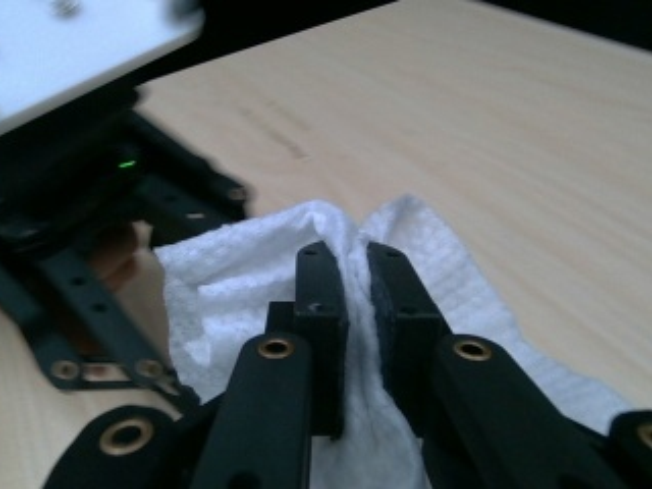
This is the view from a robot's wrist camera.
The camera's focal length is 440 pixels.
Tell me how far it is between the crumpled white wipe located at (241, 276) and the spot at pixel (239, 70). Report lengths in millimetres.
About 355 millimetres
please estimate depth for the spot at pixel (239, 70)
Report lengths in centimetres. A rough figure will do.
About 42 centimetres
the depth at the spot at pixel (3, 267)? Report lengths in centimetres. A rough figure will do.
About 12 centimetres
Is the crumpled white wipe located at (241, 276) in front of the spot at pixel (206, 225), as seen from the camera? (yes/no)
Yes
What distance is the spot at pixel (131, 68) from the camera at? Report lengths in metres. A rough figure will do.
About 0.10 metres
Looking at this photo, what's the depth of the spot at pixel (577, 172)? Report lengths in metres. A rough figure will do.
About 0.30 metres
